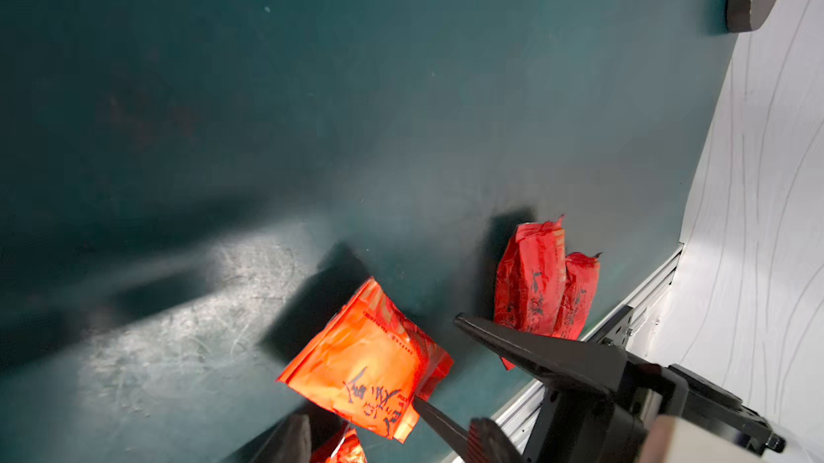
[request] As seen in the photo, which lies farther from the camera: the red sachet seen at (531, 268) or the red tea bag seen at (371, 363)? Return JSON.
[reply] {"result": "red sachet"}
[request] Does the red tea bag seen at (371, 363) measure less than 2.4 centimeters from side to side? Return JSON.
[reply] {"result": false}
